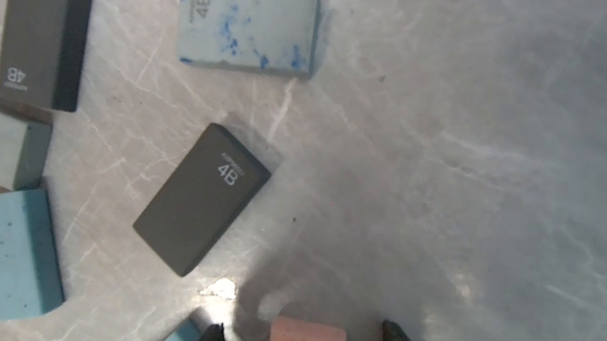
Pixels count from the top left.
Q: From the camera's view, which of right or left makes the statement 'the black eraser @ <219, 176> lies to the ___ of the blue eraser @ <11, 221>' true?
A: right
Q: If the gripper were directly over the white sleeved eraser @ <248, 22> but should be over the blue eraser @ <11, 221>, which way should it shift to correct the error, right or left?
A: left
